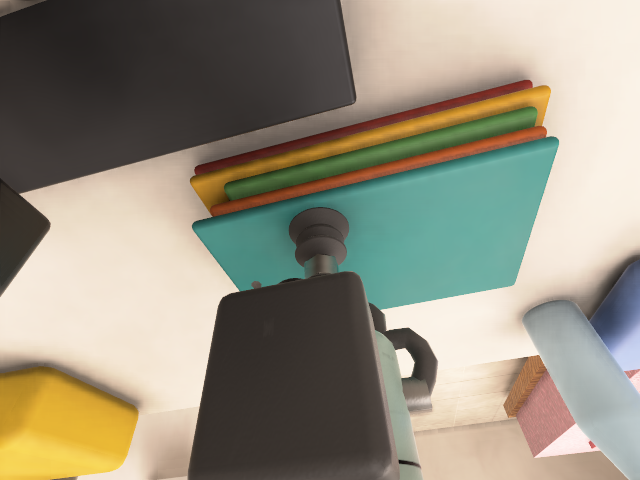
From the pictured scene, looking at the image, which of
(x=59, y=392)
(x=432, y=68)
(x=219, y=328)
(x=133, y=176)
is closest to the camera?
(x=219, y=328)

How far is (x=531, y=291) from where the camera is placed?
0.23 metres

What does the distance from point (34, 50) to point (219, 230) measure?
7.4 centimetres

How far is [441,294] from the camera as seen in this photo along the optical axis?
0.577ft

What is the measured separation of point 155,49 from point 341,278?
8.0cm

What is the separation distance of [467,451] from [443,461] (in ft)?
0.89

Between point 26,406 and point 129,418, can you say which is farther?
point 129,418

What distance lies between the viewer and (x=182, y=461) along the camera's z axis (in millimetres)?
1746

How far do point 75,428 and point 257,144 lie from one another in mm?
299

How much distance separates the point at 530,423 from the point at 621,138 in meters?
3.05

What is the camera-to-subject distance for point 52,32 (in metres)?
0.08

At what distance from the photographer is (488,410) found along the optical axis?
126.26 inches

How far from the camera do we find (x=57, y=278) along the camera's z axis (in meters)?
0.19

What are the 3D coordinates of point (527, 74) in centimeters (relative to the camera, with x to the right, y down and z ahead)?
(7.9, -6.3, 12.4)

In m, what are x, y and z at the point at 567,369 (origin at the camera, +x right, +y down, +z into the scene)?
(0.164, 0.086, 0.216)

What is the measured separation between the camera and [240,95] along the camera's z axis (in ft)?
0.32

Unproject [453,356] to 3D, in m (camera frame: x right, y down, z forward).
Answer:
(0.126, 0.110, 0.309)

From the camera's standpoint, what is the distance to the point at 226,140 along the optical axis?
0.14m

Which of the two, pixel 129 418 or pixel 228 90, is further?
pixel 129 418

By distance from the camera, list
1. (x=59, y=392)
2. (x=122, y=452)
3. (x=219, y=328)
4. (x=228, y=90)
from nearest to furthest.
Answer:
1. (x=219, y=328)
2. (x=228, y=90)
3. (x=59, y=392)
4. (x=122, y=452)

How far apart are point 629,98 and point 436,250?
0.10 m

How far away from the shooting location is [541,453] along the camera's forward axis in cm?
239.4

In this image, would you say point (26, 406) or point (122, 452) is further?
point (122, 452)
